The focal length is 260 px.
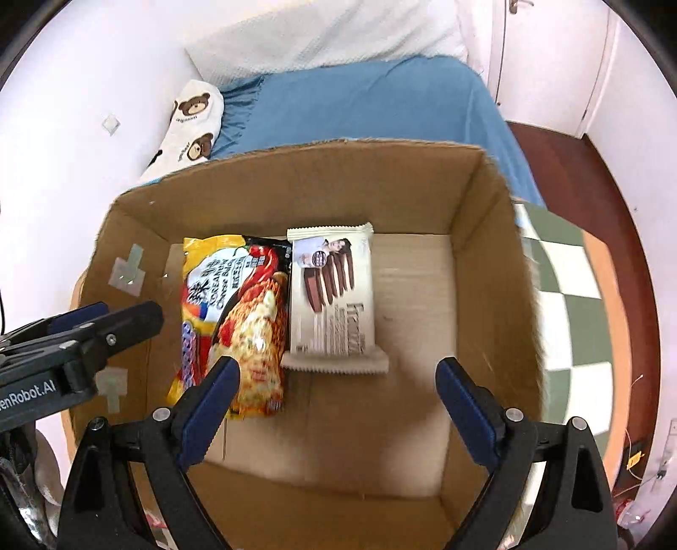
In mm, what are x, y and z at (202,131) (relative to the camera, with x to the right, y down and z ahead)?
(-575, -653, 880)

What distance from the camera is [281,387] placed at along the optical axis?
7.28 inches

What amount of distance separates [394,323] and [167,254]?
26.3cm

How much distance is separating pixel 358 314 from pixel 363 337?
0.054 feet

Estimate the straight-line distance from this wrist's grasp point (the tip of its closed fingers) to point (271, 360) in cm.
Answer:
7.9

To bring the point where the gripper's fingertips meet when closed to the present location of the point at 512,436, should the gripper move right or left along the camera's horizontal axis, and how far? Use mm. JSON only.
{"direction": "right", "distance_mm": 52}

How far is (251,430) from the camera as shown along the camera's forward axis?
7.65 inches

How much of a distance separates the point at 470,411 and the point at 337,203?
0.538 ft

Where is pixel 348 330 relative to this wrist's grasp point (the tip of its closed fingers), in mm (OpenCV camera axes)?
(7, -4, 51)

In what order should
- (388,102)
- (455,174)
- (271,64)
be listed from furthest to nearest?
(271,64) > (388,102) > (455,174)

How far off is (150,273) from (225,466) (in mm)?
217

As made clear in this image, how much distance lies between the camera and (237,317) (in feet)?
0.624

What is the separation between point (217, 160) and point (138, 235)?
0.147m

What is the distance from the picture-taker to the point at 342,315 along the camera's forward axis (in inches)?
7.24

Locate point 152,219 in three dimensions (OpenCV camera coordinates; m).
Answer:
(-0.190, -0.066, 0.217)

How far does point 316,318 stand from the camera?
186mm

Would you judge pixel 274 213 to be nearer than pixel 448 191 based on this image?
No

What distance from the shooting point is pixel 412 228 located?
0.214m

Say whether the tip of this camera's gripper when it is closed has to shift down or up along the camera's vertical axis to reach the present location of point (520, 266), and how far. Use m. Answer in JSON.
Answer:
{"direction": "up", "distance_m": 0.045}

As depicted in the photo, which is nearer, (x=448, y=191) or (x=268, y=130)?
(x=448, y=191)

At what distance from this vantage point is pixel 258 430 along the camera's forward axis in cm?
19.3

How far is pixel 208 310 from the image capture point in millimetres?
193

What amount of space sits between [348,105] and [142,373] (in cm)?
99.6

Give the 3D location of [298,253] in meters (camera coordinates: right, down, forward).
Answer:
(-0.029, -0.023, 0.204)

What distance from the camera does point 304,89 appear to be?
910mm

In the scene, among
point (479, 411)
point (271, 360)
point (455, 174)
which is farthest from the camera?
point (271, 360)

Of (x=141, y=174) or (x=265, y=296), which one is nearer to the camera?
(x=265, y=296)
